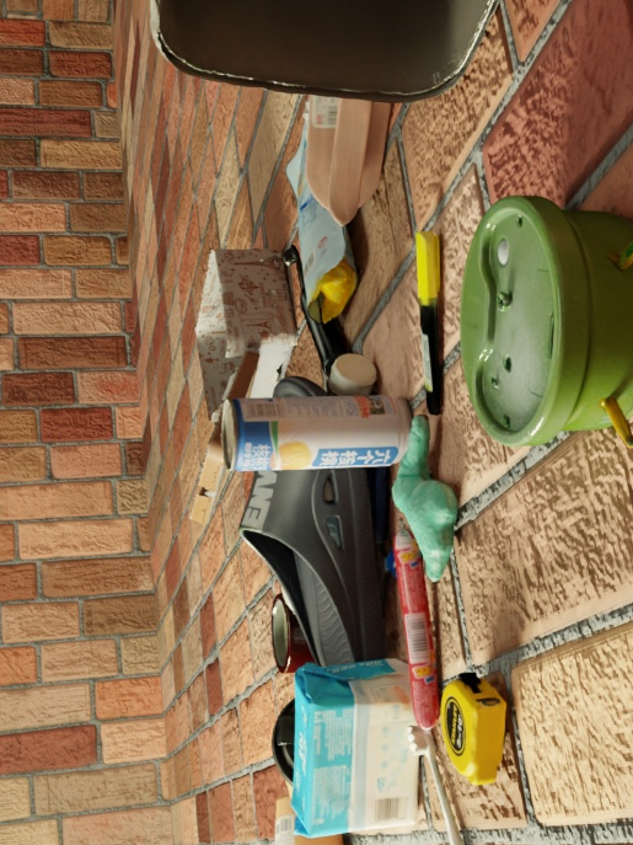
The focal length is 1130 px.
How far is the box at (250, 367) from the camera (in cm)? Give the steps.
Endpoints: (212, 250), (207, 520)
True span ≈ 29.2 cm
Span in pixels = √((212 − 207)² + (520 − 250)²) = 270 px
Depth = focal length × true span ÷ span in pixels = 1130 × 29.2 ÷ 270 = 122.2 cm
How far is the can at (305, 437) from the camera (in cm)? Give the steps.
Endpoints: (222, 436), (410, 430)
True span ≈ 13.8 cm
Span in pixels = √((410 − 222)² + (436 − 430)²) = 188 px
Depth = focal length × true span ÷ span in pixels = 1130 × 13.8 ÷ 188 = 82.9 cm
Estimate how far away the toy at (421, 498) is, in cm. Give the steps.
Endpoints: (416, 415), (434, 581)
True span ≈ 11.4 cm
Span in pixels = √((434 − 416)² + (581 − 415)²) = 167 px
Depth = focal length × true span ÷ span in pixels = 1130 × 11.4 ÷ 167 = 77.1 cm
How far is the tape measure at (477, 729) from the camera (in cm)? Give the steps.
Endpoints: (475, 674), (469, 781)
True span ≈ 6.6 cm
Span in pixels = √((475 − 469)² + (781 − 674)²) = 107 px
Depth = focal length × true span ÷ span in pixels = 1130 × 6.6 ÷ 107 = 69.7 cm
